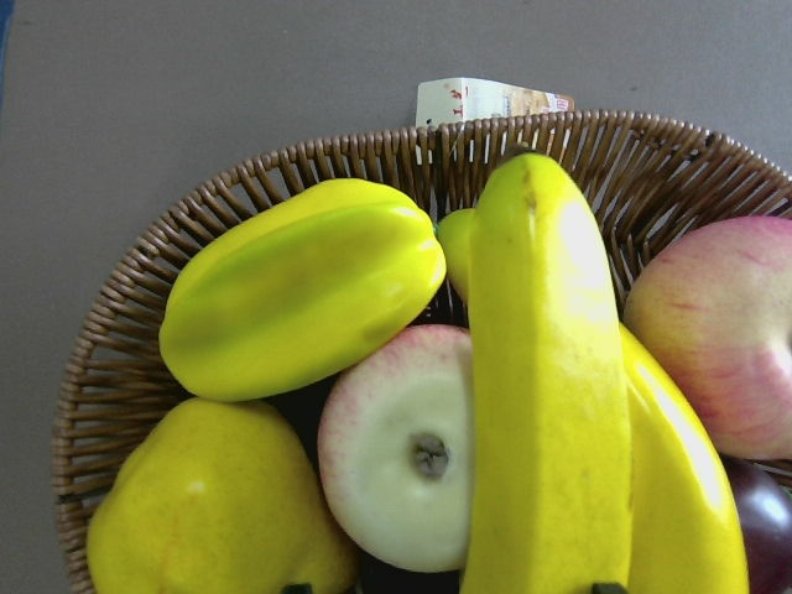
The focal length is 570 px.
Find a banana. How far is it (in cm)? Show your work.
Pixel: (551, 519)
Endpoints: (474, 373), (625, 376)
Size in pixels = √((625 - 474)² + (376 - 373)²) = 151 px
Physical size ≈ 3.8 cm
Distance = focal length · physical size / size in pixels = 570 · 3.8 / 151 = 14.3 cm
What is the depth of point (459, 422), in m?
0.16
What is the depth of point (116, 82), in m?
0.26
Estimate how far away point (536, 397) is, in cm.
13.9
